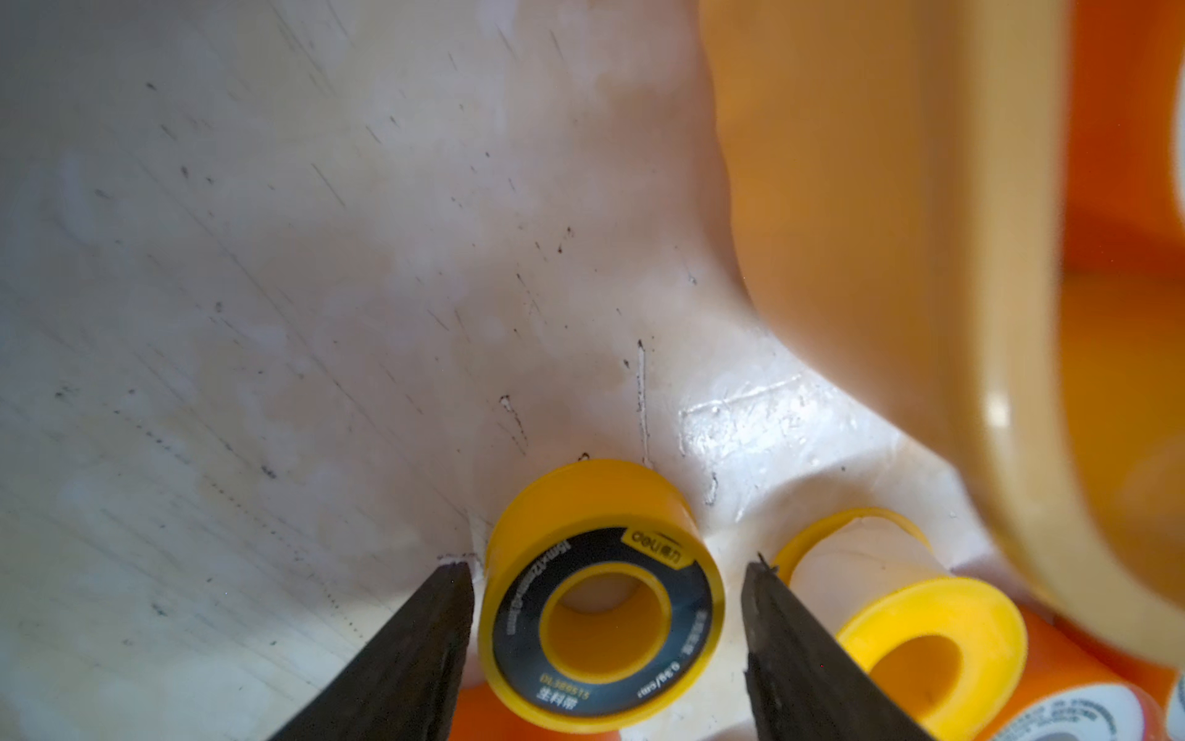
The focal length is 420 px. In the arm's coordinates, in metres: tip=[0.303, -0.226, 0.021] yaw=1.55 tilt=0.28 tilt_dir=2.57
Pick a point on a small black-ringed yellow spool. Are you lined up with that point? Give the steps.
Small black-ringed yellow spool: at (602, 602)
Going straight down, the gripper lands at: (596, 592)
Gap right in the image ~ 0.002 m
Gap up in the image ~ -0.003 m
Image right, in the arm's axes = (cos(yaw), sin(yaw)) = (cos(1.55), sin(1.55)) = (0.021, 1.000)
Image up, in the arm's axes = (-sin(yaw), cos(yaw)) = (-1.000, 0.021)
Move = gap right * image right + gap up * image up = 0.002 * (0.021, 1.000) + (-0.003) * (-1.000, 0.021) = (0.003, 0.002) m
Target = tip + move = (0.303, -0.226) + (0.003, 0.002) = (0.306, -0.224) m
Distance to move = sqrt(0.003**2 + 0.002**2) = 0.004 m
Lined up (within 0.02 m)? 0.004 < 0.02, so yes
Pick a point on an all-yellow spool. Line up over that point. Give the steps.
All-yellow spool: at (898, 610)
Going straight down, the gripper lands at: (596, 592)
Gap right in the image ~ 0.062 m
Gap up in the image ~ 0.003 m
Image right, in the arm's axes = (cos(yaw), sin(yaw)) = (cos(1.55), sin(1.55)) = (0.021, 1.000)
Image up, in the arm's axes = (-sin(yaw), cos(yaw)) = (-1.000, 0.021)
Move = gap right * image right + gap up * image up = 0.062 * (0.021, 1.000) + 0.003 * (-1.000, 0.021) = (-0.002, 0.062) m
Target = tip + move = (0.303, -0.226) + (-0.002, 0.062) = (0.301, -0.164) m
Distance to move = sqrt((-0.002)**2 + 0.062**2) = 0.062 m
Lined up before the move (within 0.02 m)? 0.062 >= 0.02, so no
